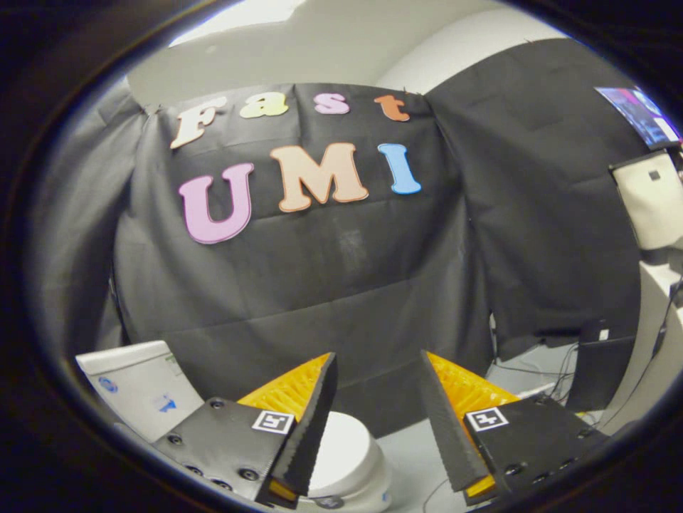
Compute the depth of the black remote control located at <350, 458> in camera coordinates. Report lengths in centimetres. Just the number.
Not in the image
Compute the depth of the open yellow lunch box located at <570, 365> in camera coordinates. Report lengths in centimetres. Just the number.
No open yellow lunch box in view
